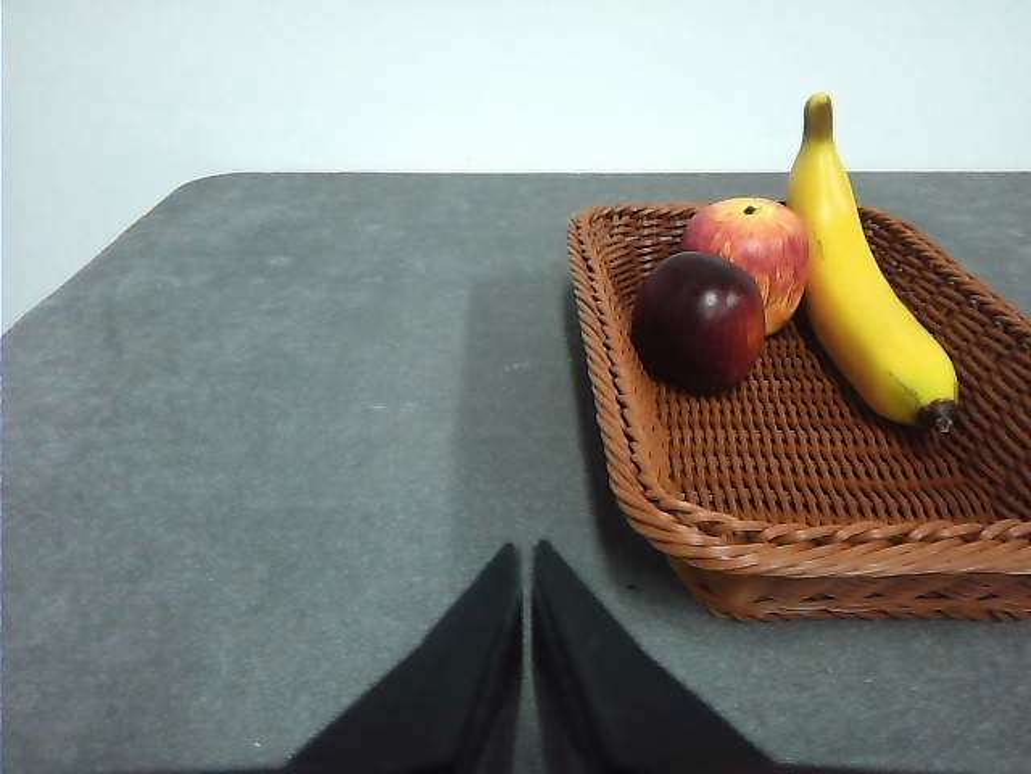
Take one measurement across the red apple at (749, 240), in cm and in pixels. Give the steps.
True size ≈ 6.6 cm
Edges: (714, 203), (801, 295)
Apparent size = √((801 - 714)² + (295 - 203)²) = 127 px
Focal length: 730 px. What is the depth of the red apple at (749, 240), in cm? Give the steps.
Distance = focal length × true size / apparent size = 730 × 6.6 / 127 = 37.9 cm
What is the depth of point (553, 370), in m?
0.398
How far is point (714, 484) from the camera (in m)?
0.305
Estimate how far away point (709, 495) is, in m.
0.299
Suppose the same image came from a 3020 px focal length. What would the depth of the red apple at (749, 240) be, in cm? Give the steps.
Distance = focal length × true size / apparent size = 3020 × 6.6 / 127 = 156.9 cm
